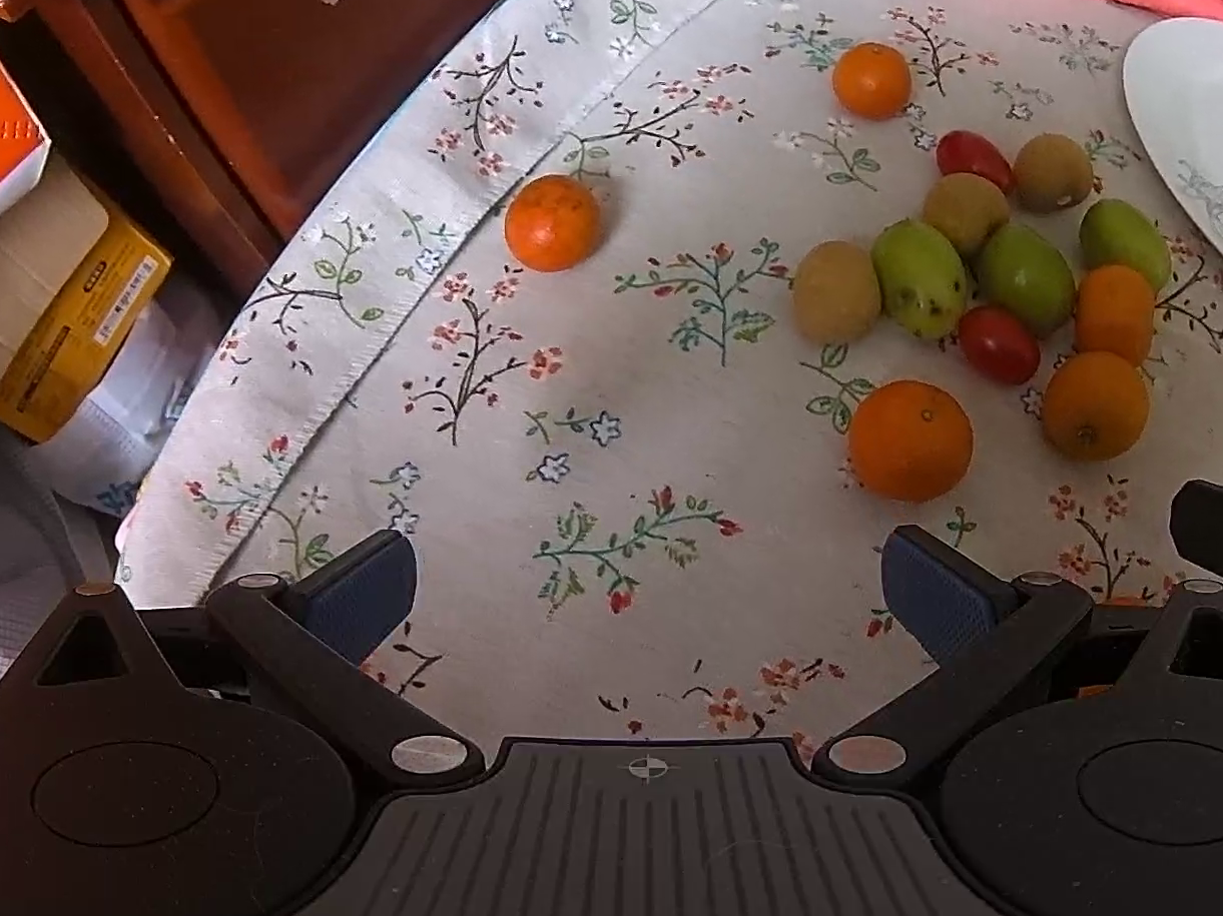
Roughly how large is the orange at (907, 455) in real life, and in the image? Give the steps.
Physical size ≈ 3.0 cm
Opposite edges: (899, 498), (922, 383)
Size in the image = sqrt((922 - 899)^2 + (498 - 383)^2) = 117 px
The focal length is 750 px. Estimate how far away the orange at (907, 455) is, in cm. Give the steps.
Distance from the camera = focal length * physical size / size in the image = 750 * 3.0 / 117 = 19.2 cm
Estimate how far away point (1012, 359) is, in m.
0.197
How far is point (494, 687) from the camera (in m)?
0.179
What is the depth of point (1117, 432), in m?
0.176
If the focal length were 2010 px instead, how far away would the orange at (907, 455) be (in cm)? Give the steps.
Distance from the camera = focal length * physical size / size in the image = 2010 * 3.0 / 117 = 51.5 cm
